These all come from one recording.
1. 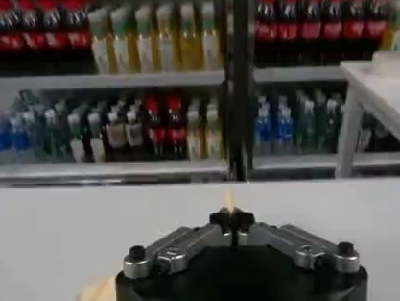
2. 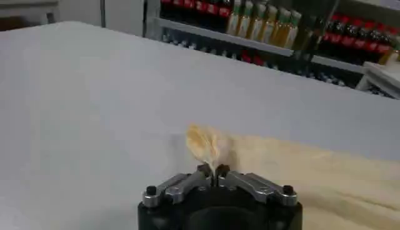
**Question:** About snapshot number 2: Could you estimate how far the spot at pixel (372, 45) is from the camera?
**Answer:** around 122.7cm

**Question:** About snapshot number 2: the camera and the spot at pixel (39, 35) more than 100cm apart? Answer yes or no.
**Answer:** no

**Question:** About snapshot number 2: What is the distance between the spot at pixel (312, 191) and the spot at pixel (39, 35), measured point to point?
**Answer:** around 60.1cm

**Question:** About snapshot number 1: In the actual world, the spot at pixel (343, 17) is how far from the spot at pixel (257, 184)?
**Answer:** around 87.7cm

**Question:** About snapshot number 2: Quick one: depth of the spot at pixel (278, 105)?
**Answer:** around 41.4cm

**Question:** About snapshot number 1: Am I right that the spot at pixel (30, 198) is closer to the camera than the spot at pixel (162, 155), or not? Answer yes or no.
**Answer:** yes

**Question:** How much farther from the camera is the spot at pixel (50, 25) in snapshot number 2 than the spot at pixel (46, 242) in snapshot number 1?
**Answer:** 22.4cm

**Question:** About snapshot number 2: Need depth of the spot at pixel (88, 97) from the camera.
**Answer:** around 30.4cm

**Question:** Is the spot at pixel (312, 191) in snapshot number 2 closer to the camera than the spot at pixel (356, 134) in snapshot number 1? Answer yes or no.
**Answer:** yes

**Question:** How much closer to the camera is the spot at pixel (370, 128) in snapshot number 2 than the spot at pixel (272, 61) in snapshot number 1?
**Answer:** 64.1cm

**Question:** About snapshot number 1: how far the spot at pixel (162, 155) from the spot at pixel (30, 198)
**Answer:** around 85.4cm

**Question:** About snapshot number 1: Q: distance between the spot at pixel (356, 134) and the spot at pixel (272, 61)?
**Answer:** around 36.2cm

